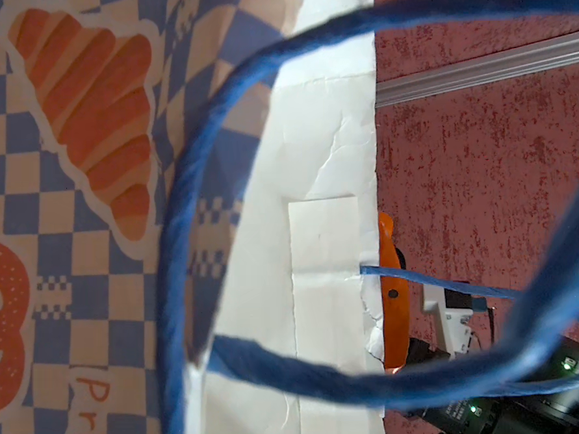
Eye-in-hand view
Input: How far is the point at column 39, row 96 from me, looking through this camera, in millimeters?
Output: It's 124 mm away.
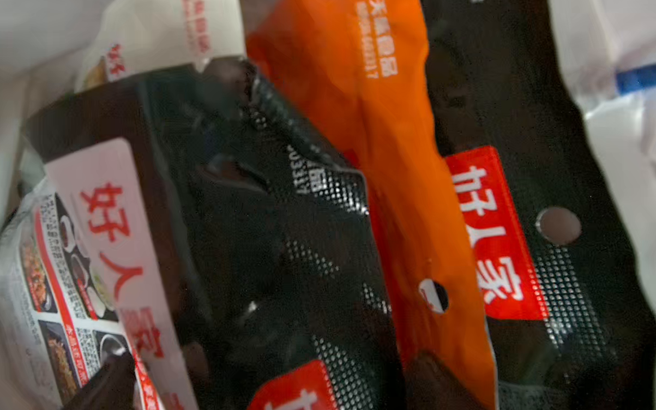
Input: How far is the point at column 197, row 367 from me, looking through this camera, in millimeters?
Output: It's 79 mm away.
